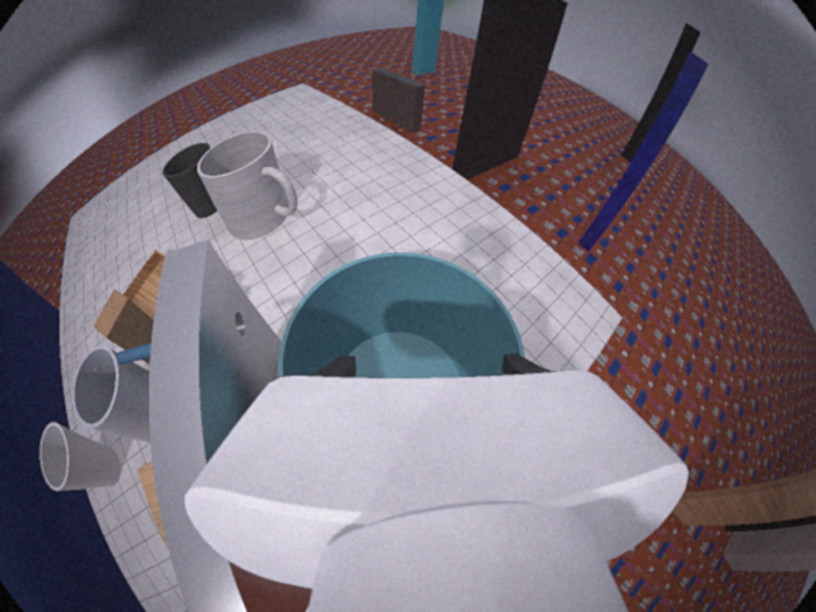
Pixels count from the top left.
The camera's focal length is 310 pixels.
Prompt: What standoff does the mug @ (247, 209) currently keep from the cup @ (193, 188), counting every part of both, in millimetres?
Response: 15

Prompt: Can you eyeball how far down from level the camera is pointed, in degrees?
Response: 61

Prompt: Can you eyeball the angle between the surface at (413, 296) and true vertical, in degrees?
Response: 11

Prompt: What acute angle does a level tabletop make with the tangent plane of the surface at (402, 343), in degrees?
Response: 0

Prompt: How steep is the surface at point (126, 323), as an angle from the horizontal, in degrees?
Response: 90

